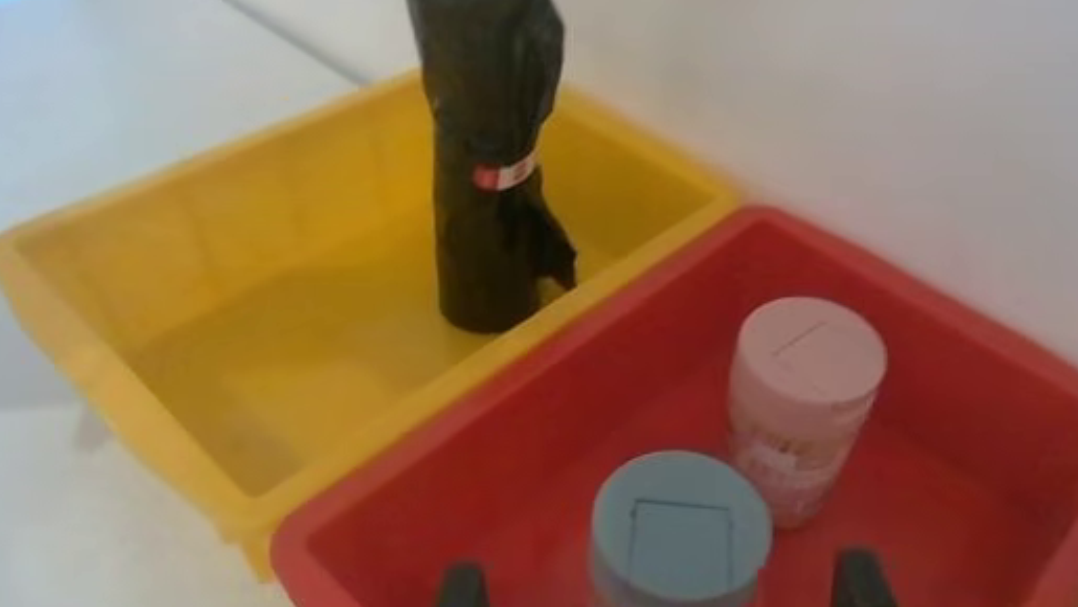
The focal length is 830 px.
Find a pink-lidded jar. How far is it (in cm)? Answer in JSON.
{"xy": [806, 371], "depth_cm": 26.9}
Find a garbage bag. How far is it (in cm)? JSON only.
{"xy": [486, 24], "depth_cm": 26.4}
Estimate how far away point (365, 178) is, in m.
0.397
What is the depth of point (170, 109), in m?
0.487
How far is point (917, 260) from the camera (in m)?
0.333
